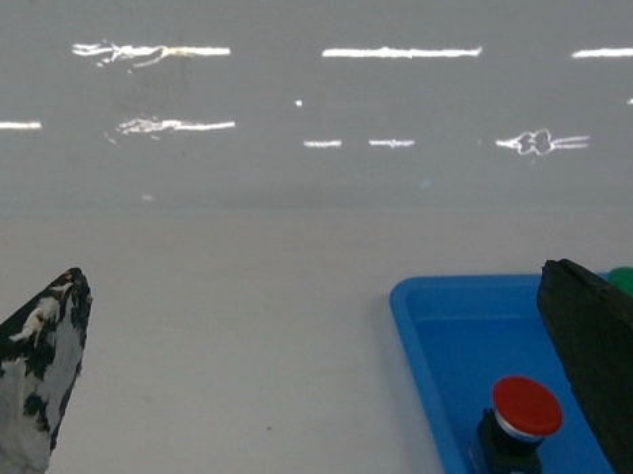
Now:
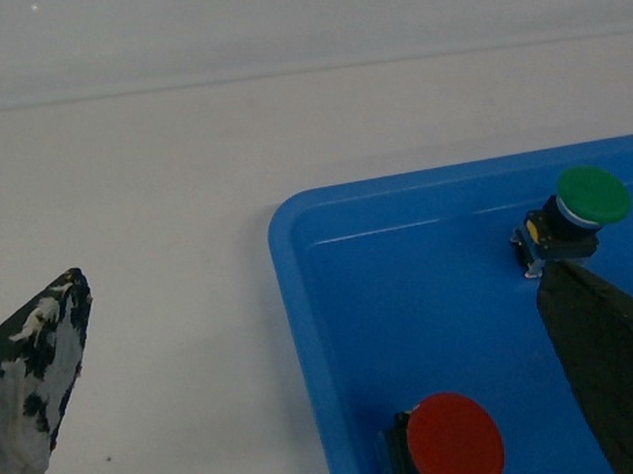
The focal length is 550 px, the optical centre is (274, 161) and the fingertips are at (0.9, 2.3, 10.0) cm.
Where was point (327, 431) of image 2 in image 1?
[435, 428]
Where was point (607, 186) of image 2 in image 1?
out of view
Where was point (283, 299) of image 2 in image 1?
[401, 340]
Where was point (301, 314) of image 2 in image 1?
[414, 346]
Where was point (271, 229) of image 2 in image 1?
[392, 296]
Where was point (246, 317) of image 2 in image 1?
[369, 357]
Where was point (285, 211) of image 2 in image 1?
[402, 286]
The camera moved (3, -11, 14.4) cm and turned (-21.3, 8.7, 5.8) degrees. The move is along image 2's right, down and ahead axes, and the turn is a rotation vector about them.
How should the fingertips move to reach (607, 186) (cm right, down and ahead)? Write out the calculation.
Match in image 1: out of view, so can't triangulate
Estimated depth ≈ 30.0 cm
Right of the camera = (x − centre x) × depth / focal length = (607 − 274) × 30.0 / 550 = 18.2 cm
Down from the camera = (y − centre y) × depth / focal length = (186 − 161) × 30.0 / 550 = 1.4 cm
Offset = (right, down, depth) − fingertips = (18.2, 1.4, 30.0) − (0.9, 2.3, 10.0) = (17.3, -0.9, 20.0) cm
Would the fingertips close on that exact spot? no
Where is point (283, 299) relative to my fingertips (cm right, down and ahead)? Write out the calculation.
Match in image 1: (401, 340)
Lens distortion: small
Corrected for the turn = (401, 340) rotated by (21.3, -8.7, -5.8) degrees = (317, 119)
Disparity in y = 119 − 299 = -180 px
Pixels from centre = 119 − 161 = -42 px
Depth = (focal length × move down − pixels from centre × move ahead) / disparity = (550 × (-11) − (-42) × 14.4) / (-180) = (-6050 − (-604.8)) / (-180) = -5445.2 / (-180) = 30.3 cm
Right of the camera = (x − centre x) × depth / focal length = (283 − 274) × 30.3 / 550 = 0.5 cm
Down from the camera = (y − centre y) × depth / focal length = (299 − 161) × 30.3 / 550 = 7.6 cm
Offset = (right, down, depth) − fingertips = (0.5, 7.6, 30.3) − (0.9, 2.3, 10.0) = (-0.4, 5.3, 20.3) cm
Would the fingertips close on that exact spot? no
